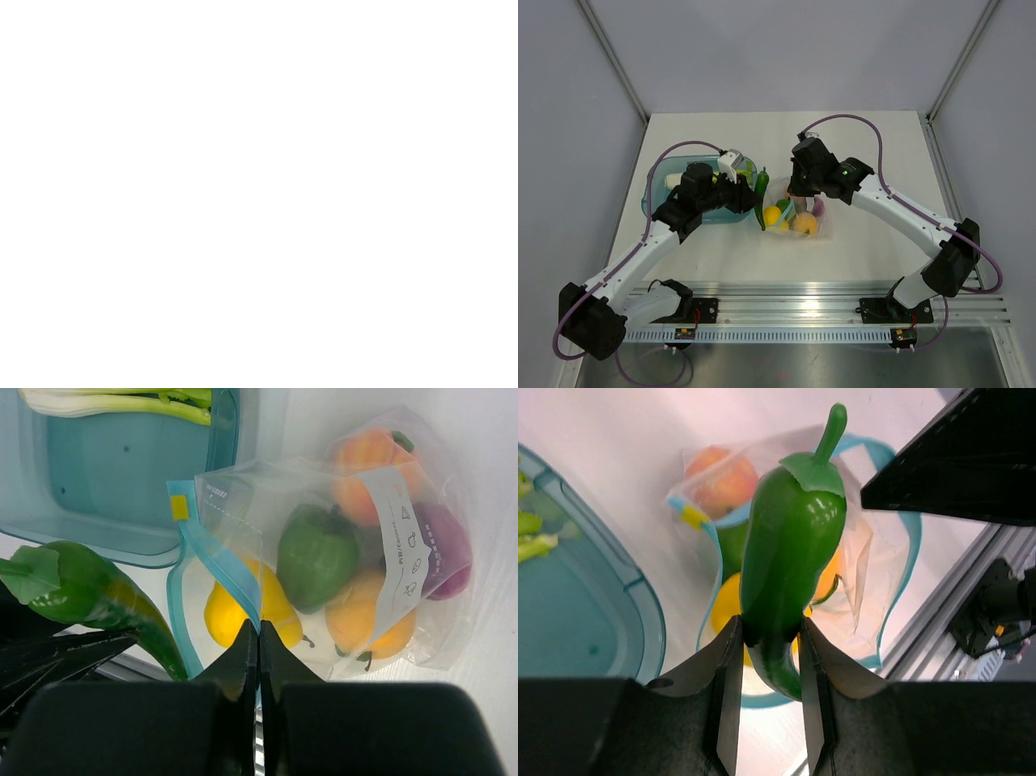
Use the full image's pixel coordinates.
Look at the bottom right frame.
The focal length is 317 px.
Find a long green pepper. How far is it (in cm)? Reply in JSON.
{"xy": [789, 558], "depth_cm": 10.0}
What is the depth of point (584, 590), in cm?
29.1
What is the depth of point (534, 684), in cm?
3.3
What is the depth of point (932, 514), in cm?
15.9
